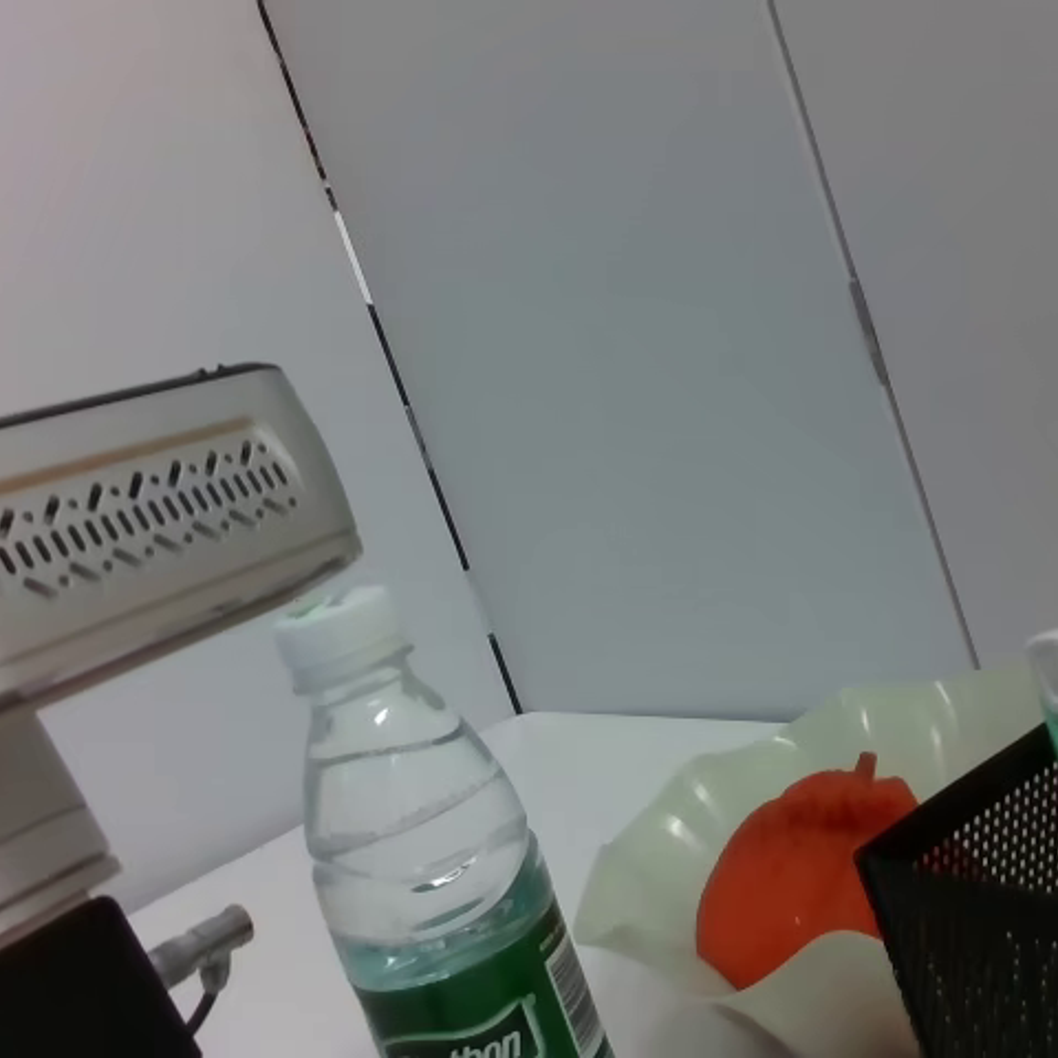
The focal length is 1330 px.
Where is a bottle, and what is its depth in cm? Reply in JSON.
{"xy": [441, 915], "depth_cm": 33.5}
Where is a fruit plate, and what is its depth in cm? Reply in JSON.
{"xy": [829, 1001], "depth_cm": 33.7}
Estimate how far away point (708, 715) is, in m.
0.761
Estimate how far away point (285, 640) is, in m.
0.341
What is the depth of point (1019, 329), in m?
0.519
